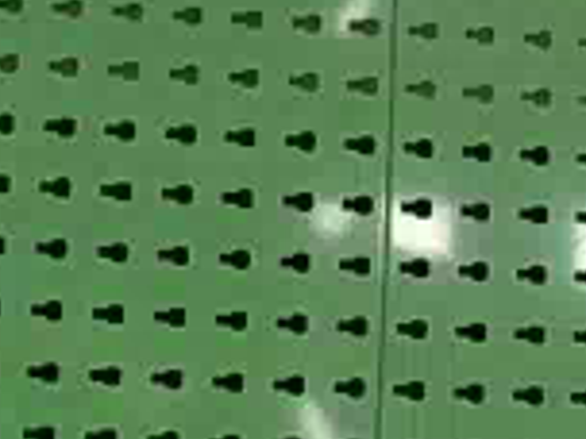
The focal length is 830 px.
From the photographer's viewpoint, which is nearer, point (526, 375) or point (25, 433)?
point (25, 433)

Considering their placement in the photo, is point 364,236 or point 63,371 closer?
point 63,371

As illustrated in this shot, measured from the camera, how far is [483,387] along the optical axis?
0.736m

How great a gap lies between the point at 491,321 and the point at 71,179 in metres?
0.369

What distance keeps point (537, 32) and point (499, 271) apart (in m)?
0.207

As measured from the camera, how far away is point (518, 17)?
2.415 ft

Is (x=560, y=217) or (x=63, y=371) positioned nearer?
(x=63, y=371)

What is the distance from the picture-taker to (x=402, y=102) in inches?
28.31

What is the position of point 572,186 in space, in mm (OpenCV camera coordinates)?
(233, -30, 747)

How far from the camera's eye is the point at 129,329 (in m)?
0.678

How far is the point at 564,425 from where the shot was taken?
75.0cm

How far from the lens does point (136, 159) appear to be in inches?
26.66

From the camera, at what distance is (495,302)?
0.737 meters

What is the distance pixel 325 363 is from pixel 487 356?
0.136m

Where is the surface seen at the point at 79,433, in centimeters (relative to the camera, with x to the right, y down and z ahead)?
(-17.4, 17.2, 67.2)

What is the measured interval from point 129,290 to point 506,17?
0.397 meters

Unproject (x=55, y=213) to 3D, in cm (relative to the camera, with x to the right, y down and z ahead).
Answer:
(-19.5, -0.4, 66.5)

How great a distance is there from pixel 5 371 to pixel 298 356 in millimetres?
239

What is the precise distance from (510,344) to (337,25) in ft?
0.997

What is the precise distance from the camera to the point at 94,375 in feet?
2.272

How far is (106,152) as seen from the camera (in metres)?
0.672
